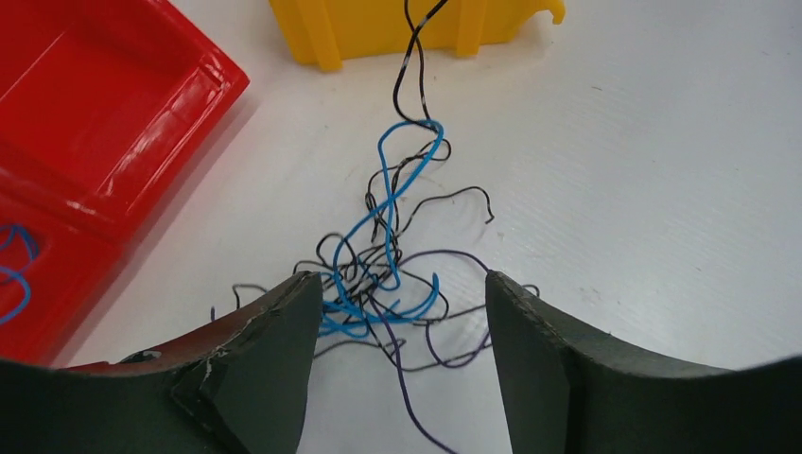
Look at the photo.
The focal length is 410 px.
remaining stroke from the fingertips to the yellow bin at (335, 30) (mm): 165
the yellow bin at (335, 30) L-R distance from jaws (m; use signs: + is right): -0.042
